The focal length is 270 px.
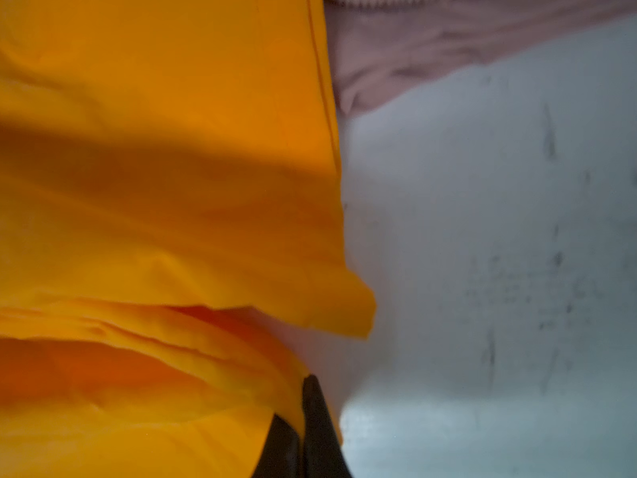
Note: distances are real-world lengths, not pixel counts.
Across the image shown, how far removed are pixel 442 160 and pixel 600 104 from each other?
0.195 feet

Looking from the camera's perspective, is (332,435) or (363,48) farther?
(363,48)

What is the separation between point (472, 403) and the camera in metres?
0.114

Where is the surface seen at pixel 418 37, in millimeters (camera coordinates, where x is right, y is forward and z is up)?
(36, 98, 68)

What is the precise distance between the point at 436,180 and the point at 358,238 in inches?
1.52

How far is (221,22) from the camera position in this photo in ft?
0.330

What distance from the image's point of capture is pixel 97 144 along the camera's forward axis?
0.108 m

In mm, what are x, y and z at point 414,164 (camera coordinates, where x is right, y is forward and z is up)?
(40, 115, 29)

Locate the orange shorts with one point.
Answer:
(127, 207)

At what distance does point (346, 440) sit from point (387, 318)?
0.053m

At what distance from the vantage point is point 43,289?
0.089 meters

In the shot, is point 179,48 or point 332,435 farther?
point 179,48

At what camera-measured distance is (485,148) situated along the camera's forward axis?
11.3 cm

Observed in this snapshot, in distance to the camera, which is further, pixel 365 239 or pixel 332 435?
pixel 365 239

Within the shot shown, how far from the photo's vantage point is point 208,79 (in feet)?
0.342

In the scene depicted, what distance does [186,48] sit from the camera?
102 mm

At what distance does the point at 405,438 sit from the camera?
0.116 metres

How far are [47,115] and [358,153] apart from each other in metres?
0.134
